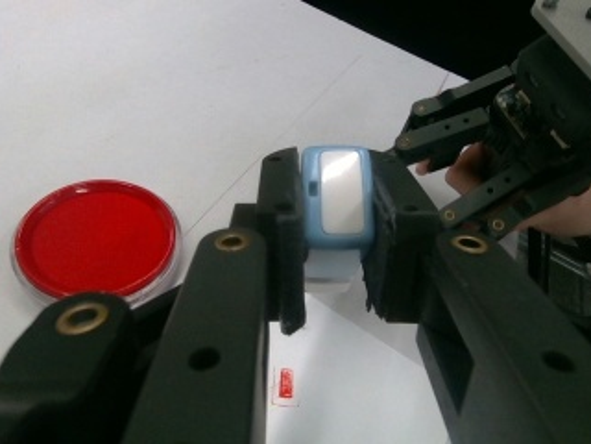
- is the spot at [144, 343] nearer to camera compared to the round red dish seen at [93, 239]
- yep
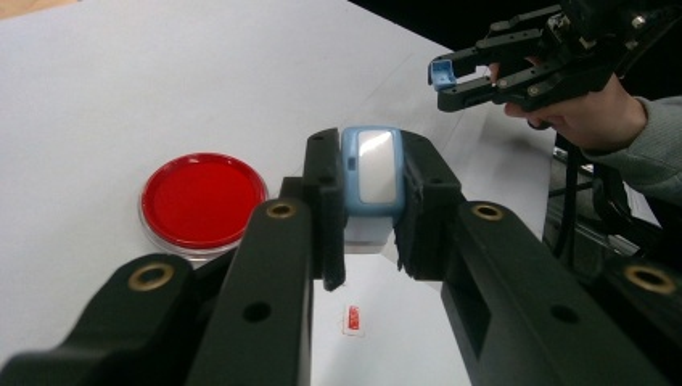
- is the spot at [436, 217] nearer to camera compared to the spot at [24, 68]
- yep
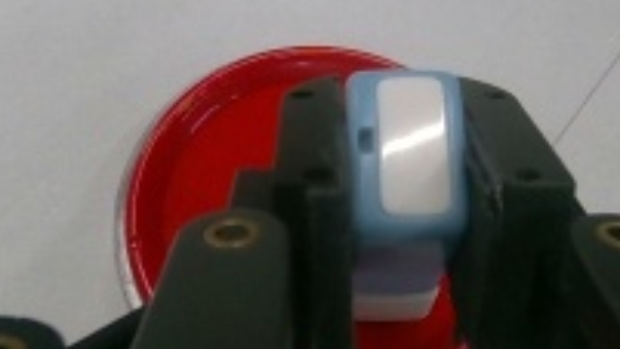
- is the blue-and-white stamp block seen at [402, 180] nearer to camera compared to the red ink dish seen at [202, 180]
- yep
